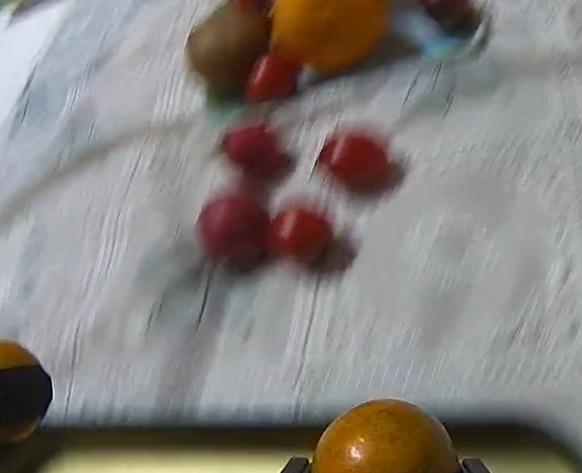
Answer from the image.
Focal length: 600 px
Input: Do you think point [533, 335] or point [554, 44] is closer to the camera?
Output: Point [533, 335].
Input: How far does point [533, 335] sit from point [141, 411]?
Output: Roughly 0.191 m in a straight line.
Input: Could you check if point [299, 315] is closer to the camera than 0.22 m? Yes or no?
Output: No.
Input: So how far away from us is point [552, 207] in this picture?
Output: Roughly 0.265 m from the viewpoint.
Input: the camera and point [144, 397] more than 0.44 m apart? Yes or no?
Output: No.
